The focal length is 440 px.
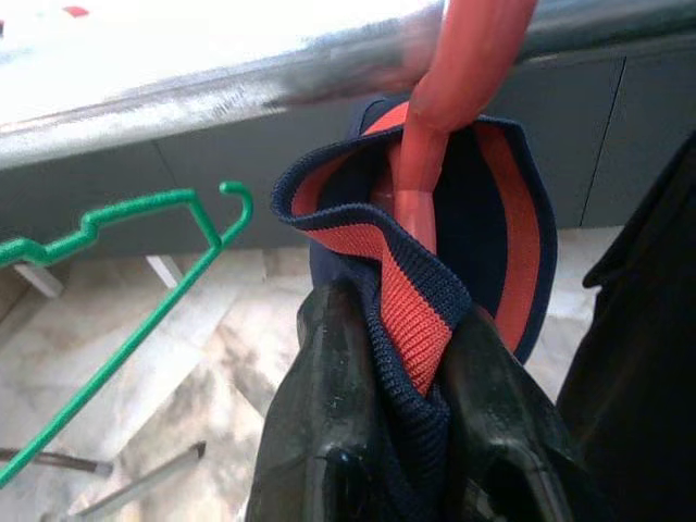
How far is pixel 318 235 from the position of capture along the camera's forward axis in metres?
0.085

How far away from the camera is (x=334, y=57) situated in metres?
0.077

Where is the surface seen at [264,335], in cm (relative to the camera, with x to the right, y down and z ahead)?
(-20.5, 16.9, 103.1)

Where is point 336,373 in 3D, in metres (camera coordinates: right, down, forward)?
(-0.002, 0.015, 0.061)

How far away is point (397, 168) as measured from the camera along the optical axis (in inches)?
3.41

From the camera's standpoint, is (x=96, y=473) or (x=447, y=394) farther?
(x=96, y=473)

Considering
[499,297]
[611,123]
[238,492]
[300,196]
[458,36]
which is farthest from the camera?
[238,492]

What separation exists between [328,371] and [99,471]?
1018mm

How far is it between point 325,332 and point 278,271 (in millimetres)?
1119

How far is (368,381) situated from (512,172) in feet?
0.250

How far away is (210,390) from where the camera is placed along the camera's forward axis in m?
0.952

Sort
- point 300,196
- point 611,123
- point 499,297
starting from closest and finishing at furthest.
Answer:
point 300,196 < point 499,297 < point 611,123

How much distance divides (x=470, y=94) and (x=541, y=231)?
0.063 meters

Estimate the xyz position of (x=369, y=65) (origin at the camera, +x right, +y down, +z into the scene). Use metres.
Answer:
(0.003, -0.034, 0.075)

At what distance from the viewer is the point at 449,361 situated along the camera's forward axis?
6.6cm

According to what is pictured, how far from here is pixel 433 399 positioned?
65mm

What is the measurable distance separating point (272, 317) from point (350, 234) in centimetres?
101.5

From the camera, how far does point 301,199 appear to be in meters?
0.094

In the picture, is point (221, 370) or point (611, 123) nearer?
point (611, 123)

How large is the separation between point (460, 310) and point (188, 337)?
1090mm

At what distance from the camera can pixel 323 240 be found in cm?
8.6

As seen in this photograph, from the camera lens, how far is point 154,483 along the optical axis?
790mm

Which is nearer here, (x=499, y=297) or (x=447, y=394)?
(x=447, y=394)
